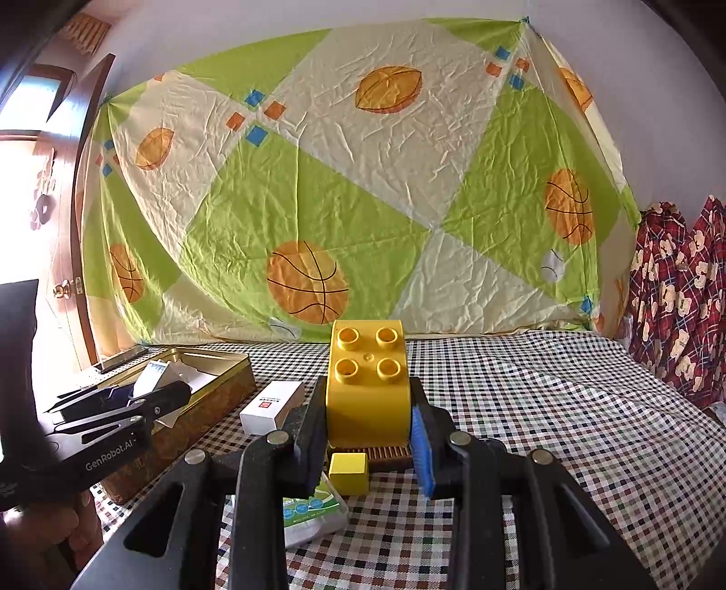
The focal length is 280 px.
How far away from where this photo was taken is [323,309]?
512 mm

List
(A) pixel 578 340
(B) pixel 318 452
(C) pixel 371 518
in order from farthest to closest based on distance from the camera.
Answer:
(A) pixel 578 340 > (C) pixel 371 518 > (B) pixel 318 452

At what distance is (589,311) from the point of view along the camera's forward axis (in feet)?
1.482

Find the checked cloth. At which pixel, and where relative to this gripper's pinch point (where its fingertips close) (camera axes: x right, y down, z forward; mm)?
[545,431], offset (185, 88, 98)

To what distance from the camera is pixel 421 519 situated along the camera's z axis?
16.0cm

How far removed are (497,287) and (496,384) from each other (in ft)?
0.684

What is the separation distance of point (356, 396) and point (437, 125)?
0.517 m

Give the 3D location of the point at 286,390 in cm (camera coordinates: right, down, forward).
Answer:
(-8.5, 8.4, 28.1)

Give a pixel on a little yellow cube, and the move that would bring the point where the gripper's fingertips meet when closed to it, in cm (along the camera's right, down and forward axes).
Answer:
(348, 472), offset (-1.4, 8.4, 5.6)

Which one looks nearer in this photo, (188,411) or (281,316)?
(188,411)

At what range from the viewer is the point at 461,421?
0.275 metres

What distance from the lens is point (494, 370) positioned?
381 millimetres

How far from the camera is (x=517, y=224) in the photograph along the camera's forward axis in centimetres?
45.2

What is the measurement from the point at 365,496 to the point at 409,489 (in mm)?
36

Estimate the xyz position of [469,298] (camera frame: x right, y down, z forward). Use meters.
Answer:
(0.190, -0.026, 0.490)

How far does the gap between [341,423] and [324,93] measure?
573 mm

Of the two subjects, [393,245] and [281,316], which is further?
[281,316]

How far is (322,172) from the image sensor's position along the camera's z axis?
17.93 inches

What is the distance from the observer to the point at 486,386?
341mm
